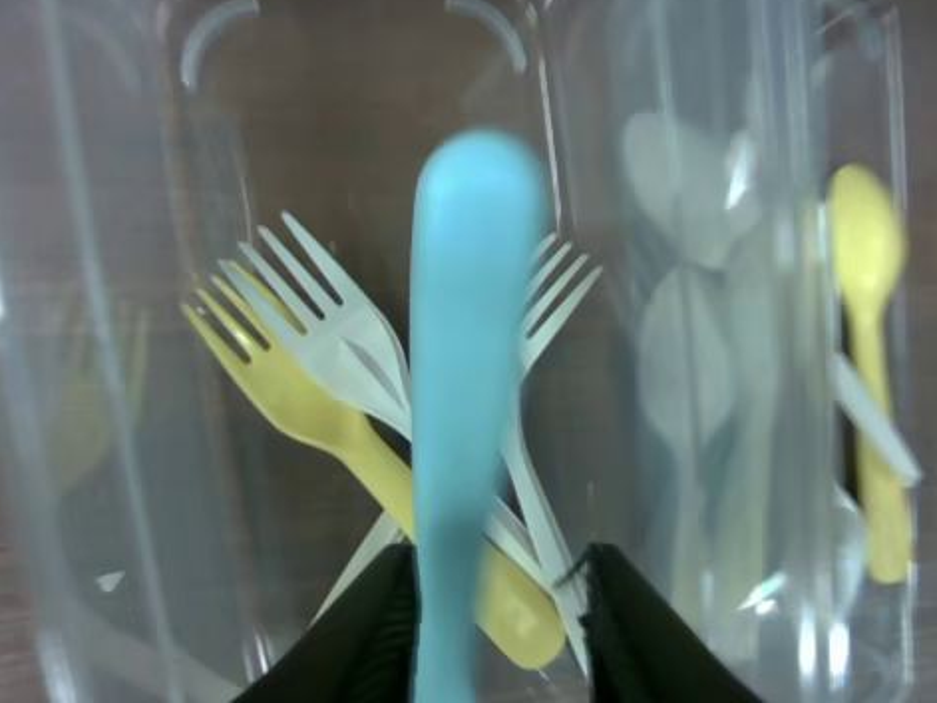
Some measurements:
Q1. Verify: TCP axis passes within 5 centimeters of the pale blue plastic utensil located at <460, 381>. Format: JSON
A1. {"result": true}

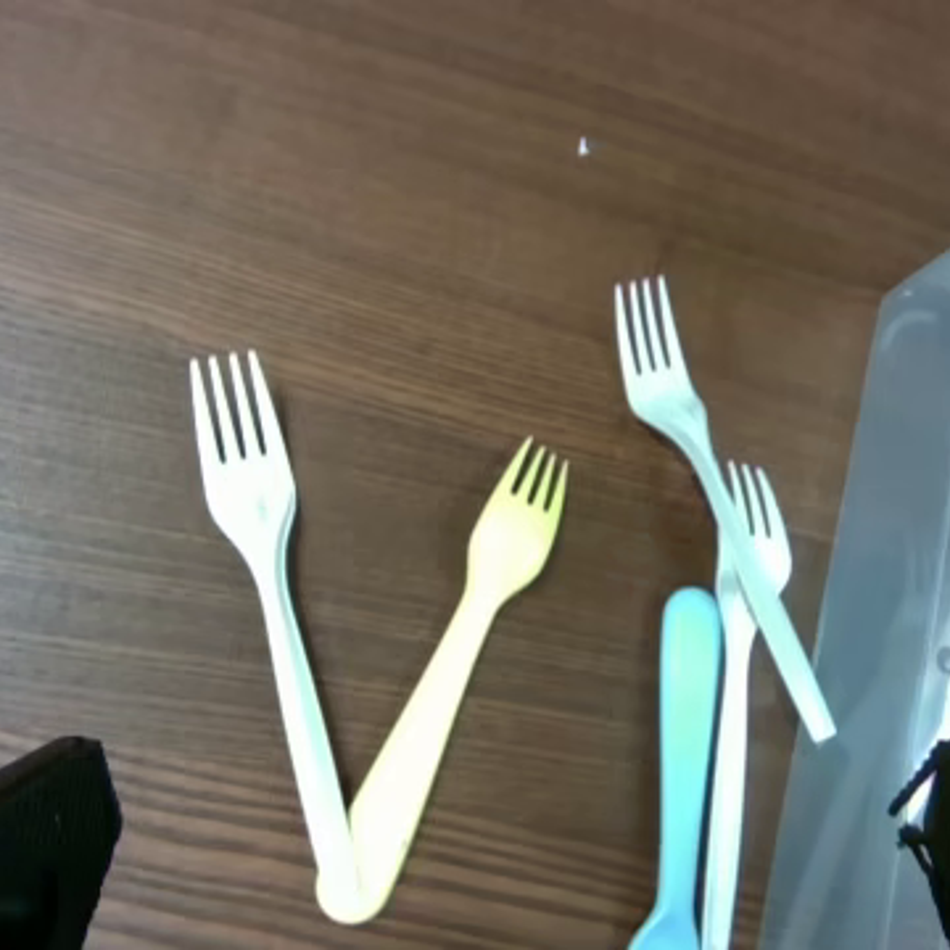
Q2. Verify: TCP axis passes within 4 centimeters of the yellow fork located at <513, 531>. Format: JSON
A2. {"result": false}

